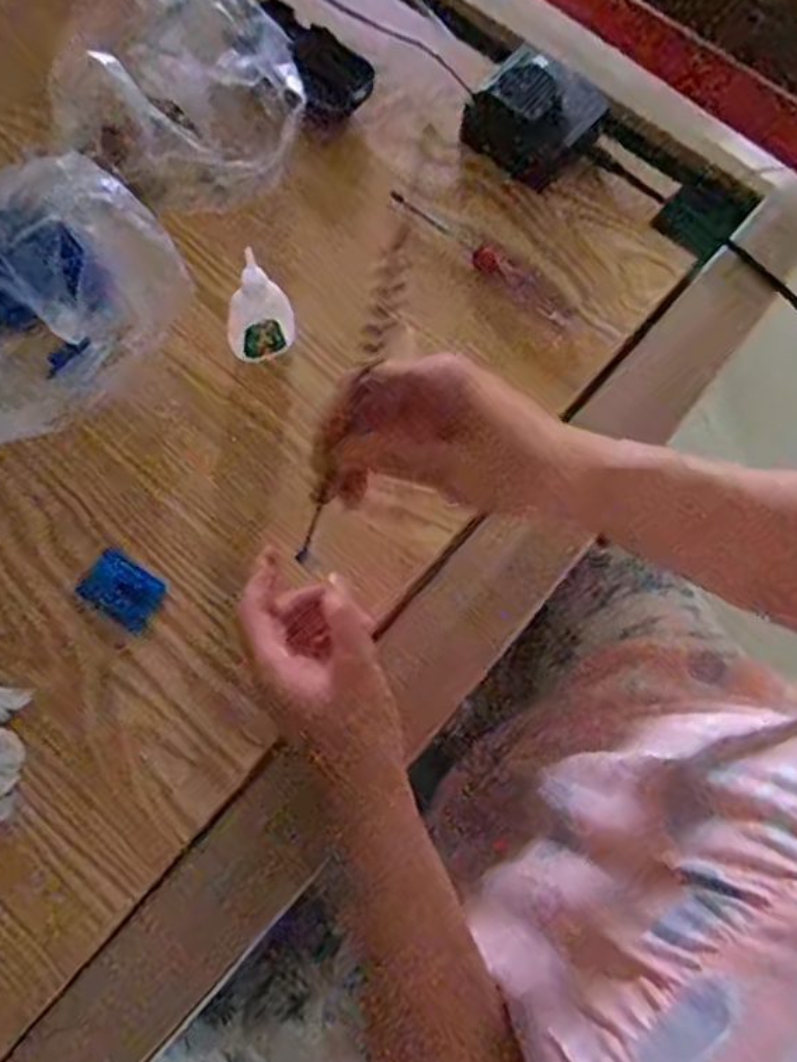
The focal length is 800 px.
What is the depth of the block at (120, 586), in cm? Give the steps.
Edge pixels: (88, 568), (155, 614)
Actual size ≈ 4.8 cm
Apparent size = sqrt((155 - 88)^2 + (614 - 568)^2) = 81 px
Distance = focal length * actual size / apparent size = 800 * 4.8 / 81 = 47.4 cm
